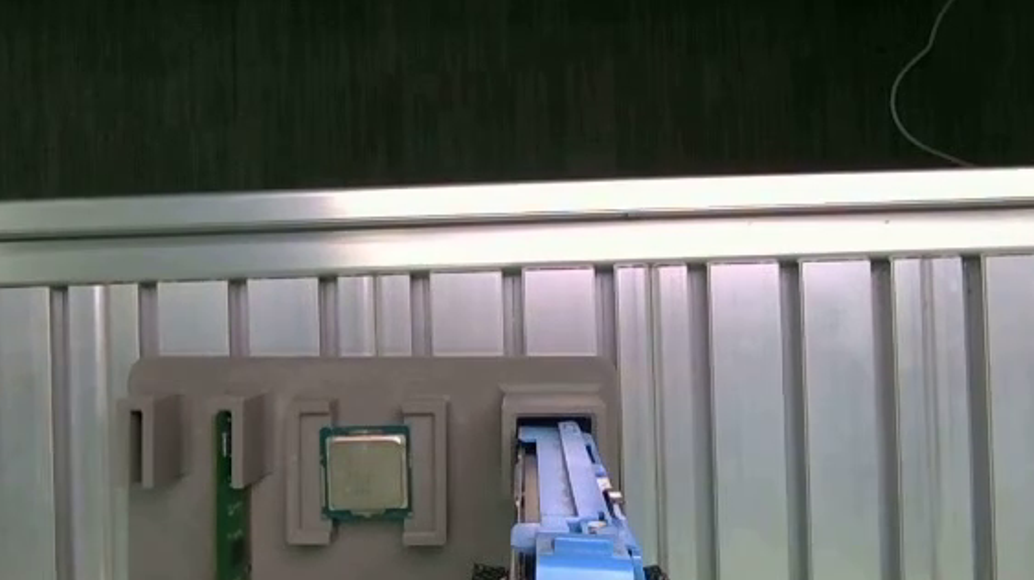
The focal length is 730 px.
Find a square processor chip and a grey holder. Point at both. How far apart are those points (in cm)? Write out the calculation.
Square processor chip: pixel (364, 474), depth ≈ 29.1 cm
Grey holder: pixel (452, 571), depth ≈ 30.1 cm
Gap in the image plane ≈ 5.5 cm
Depth gap = 30.1 - 29.1 = 1.0 cm
Distance = √(gap in the image plane² + depth gap²) = √(5.5² + 1.0²) = 5.6 cm
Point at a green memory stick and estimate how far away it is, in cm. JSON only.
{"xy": [226, 553], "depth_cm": 28.4}
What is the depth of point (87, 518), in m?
0.31
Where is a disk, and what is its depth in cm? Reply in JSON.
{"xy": [572, 544], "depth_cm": 14.1}
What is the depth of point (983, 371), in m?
0.31
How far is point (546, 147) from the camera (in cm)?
113.2
